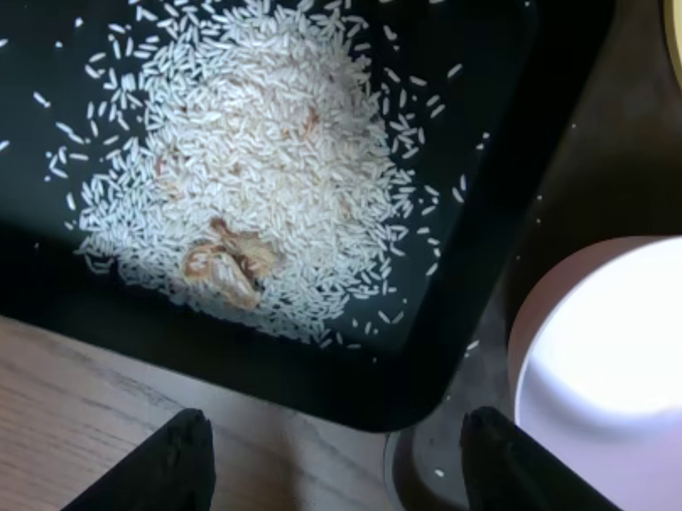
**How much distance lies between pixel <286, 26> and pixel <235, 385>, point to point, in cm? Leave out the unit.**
13.7

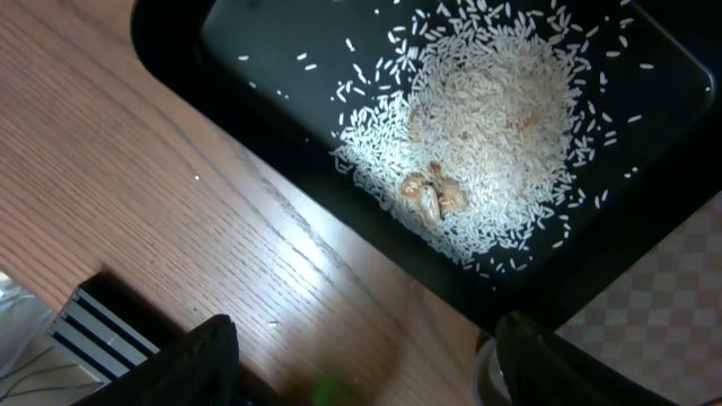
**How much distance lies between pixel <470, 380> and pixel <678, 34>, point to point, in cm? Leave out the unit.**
24.2

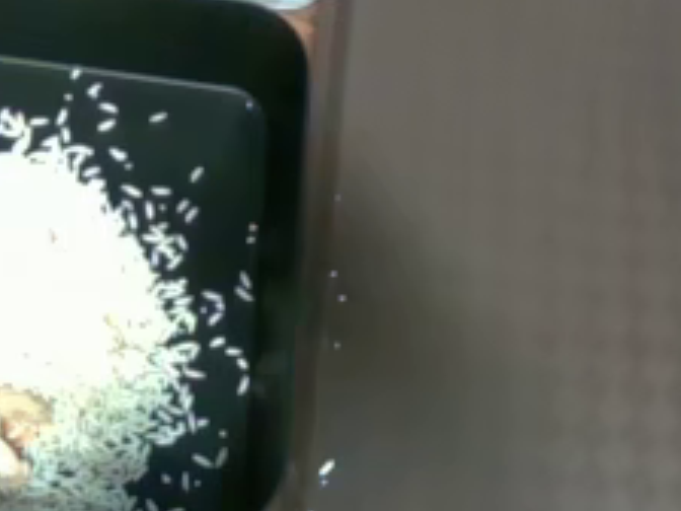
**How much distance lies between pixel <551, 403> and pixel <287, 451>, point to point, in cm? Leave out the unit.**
11.1

